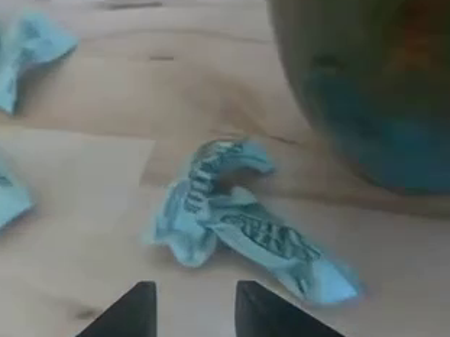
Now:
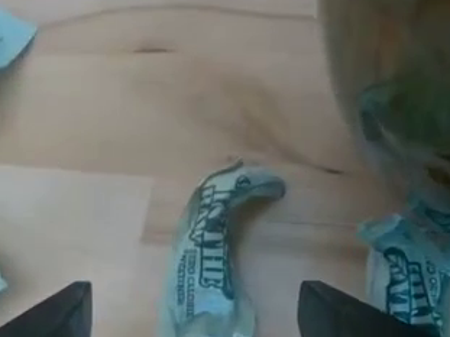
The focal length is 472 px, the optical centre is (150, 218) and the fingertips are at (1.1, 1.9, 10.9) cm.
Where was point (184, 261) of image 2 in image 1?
[177, 188]
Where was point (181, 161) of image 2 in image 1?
[180, 131]
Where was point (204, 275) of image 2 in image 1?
[189, 201]
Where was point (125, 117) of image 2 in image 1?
[139, 100]
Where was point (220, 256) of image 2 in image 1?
[204, 191]
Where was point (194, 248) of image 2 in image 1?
[187, 179]
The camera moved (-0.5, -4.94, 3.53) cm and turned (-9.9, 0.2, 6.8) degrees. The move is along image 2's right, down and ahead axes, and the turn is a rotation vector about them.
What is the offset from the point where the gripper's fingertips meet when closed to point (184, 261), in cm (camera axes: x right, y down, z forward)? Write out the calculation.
Same point in image 1: (177, 188)
Lens distortion: small
With the camera's turn undone = (177, 188) rotated by (9.9, -0.2, -6.8) degrees = (167, 102)
Parallax in y = 102 - 261 = -159 px
Pixels from centre = 102 - 218 = -116 px
Depth = (focal length * move down - pixels from centre * move ahead) / parallax = (472 * (-4.94) - (-116) * 3.53) / (-159) = (-2331.68 - (-409.48)) / (-159) = -1922.2 / (-159) = 12.1 cm
Right of the camera = (x - centre x) * depth / focal length = (184 - 150) * 12.1 / 472 = 0.9 cm
Down from the camera = (y - centre y) * depth / focal length = (261 - 218) * 12.1 / 472 = 1.1 cm
Offset = (right, down, depth) - fingertips = (0.9, 1.1, 12.1) - (1.1, 1.9, 10.9) = (-0.2, -0.8, 1.2) cm
If I closed now, would that point be between the fingertips? maybe
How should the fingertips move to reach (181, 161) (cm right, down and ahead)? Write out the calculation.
Same point in image 1: (180, 131)
Lens distortion: small
With the camera's turn undone = (180, 131) rotated by (9.9, -0.2, -6.8) degrees = (164, 40)
Parallax in y = 40 - 161 = -121 px
Pixels from centre = 40 - 218 = -178 px
Depth = (focal length * move down - pixels from centre * move ahead) / parallax = (472 * (-4.94) - (-178) * 3.53) / (-121) = (-2331.68 - (-628.34)) / (-121) = -1703.34 / (-121) = 14.1 cm
Right of the camera = (x - centre x) * depth / focal length = (181 - 150) * 14.1 / 472 = 0.9 cm
Down from the camera = (y - centre y) * depth / focal length = (161 - 218) * 14.1 / 472 = -1.7 cm
Offset = (right, down, depth) - fingertips = (0.9, -1.7, 14.1) - (1.1, 1.9, 10.9) = (-0.2, -3.6, 3.2) cm
If I closed now, would that point be between the fingertips? no
